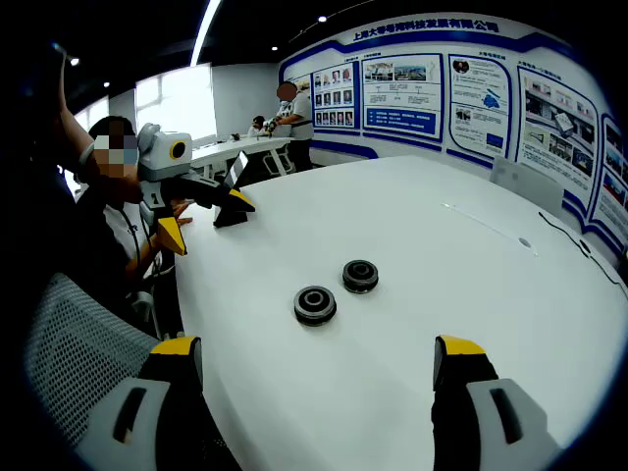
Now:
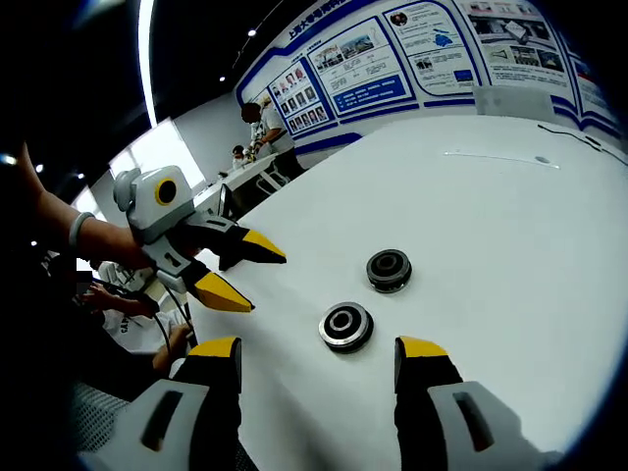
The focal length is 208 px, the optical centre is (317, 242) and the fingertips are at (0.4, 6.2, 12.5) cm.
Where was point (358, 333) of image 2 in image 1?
[323, 312]
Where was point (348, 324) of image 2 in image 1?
[319, 302]
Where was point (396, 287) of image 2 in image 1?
[362, 290]
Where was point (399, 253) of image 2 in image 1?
[372, 266]
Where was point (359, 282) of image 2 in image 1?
[334, 276]
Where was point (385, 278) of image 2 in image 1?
[356, 280]
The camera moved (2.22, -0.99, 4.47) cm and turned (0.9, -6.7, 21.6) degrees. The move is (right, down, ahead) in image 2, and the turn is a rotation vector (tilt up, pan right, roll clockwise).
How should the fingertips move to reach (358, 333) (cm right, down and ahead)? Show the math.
Match in image 1: (323, 312)
Lens distortion: too large to triangulate
Depth by eye ≈ 14.2 cm
Right of the camera ≈ 3.0 cm
Down from the camera ≈ 6.8 cm
From the fingertips = (right, down, depth) - fingertips = (3.0, 6.8, 14.2) - (0.4, 6.2, 12.5) = (2.6, 0.6, 1.7) cm
Between the fingers? no
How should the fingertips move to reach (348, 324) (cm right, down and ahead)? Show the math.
Match in image 1: (319, 302)
Lens distortion: too large to triangulate
Depth by eye ≈ 14.9 cm
Right of the camera ≈ 2.4 cm
Down from the camera ≈ 6.3 cm
From the fingertips = (right, down, depth) - fingertips = (2.4, 6.3, 14.9) - (0.4, 6.2, 12.5) = (2.0, 0.1, 2.4) cm
Between the fingers? no
